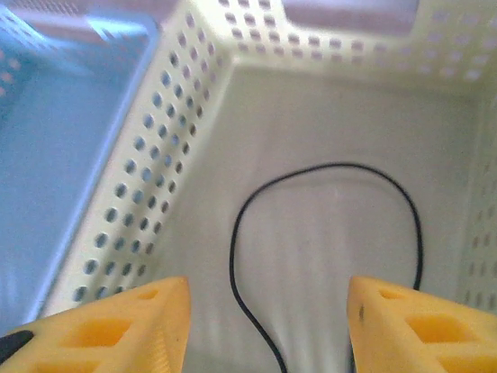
Q1. If a hand at the photo's centre retreats from the blue basket near (61,67), does it go left or right?
A: right
B: left
A1. A

Q2. Which side edge, right or left, would the blue basket near (61,67) leave the frame through if it took the longest horizontal path out?
A: left
B: right
A2. B

